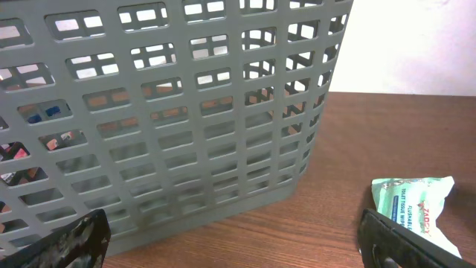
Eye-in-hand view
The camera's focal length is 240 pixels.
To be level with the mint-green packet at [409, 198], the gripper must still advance 13.3 cm.
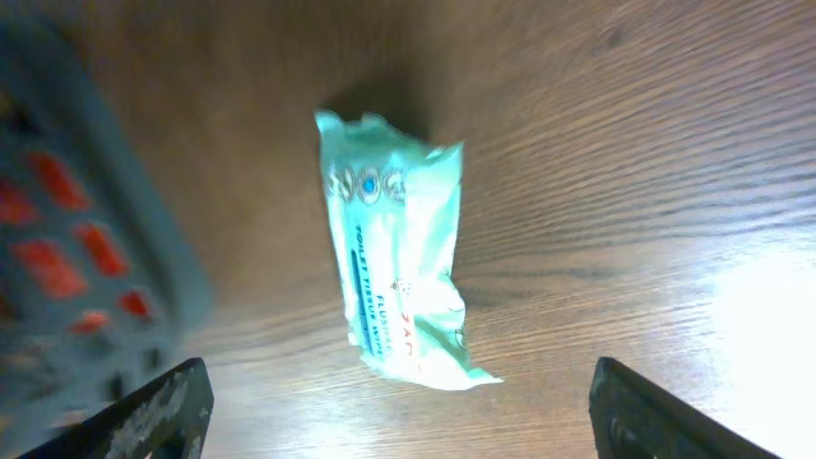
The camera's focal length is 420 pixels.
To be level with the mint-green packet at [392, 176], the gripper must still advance 6.9 cm.
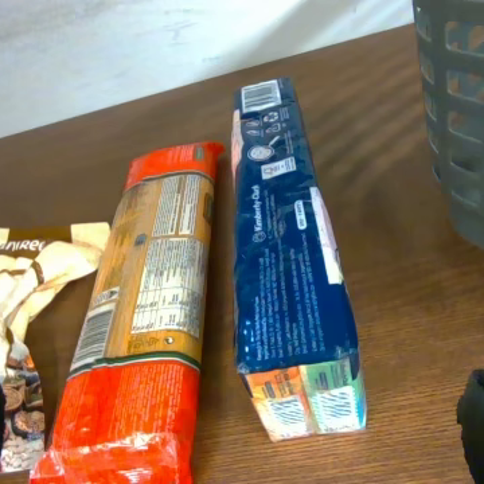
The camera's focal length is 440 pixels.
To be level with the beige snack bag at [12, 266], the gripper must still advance 22.9 cm.
